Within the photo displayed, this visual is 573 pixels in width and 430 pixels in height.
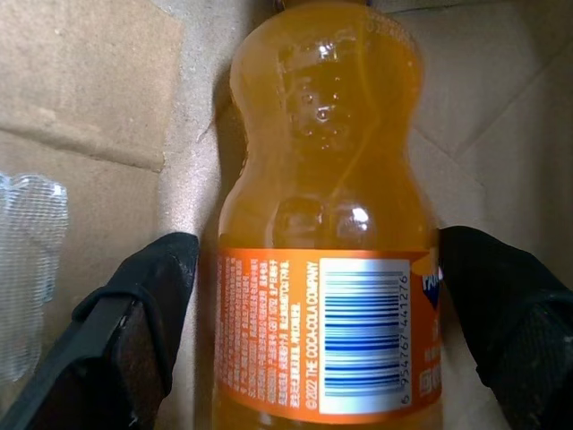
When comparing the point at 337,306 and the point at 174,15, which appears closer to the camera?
the point at 337,306

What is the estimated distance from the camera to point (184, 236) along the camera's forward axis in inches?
3.46

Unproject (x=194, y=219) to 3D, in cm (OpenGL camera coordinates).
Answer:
(-2.7, -0.1, -10.8)

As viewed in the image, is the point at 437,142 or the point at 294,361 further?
the point at 437,142

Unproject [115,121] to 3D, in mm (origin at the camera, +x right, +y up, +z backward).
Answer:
(-45, 25, -93)

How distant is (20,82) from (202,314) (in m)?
0.069

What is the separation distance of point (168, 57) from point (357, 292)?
0.086 m

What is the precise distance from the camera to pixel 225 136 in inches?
4.43

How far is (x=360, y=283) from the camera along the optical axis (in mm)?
71

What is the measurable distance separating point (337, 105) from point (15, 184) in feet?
0.242

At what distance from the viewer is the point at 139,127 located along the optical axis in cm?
9.9

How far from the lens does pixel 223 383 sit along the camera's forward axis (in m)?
0.081

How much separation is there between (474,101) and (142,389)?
0.430 ft

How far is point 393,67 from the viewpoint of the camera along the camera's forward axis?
0.083 meters

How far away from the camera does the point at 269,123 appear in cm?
8.4

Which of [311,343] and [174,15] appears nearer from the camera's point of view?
[311,343]

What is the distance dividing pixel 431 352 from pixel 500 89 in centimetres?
9.9

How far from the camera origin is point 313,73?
80 millimetres

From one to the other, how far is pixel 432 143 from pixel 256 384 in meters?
0.095

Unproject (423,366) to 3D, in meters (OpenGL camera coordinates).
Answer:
(0.030, -0.032, -0.075)

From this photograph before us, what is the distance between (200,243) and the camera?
0.349ft
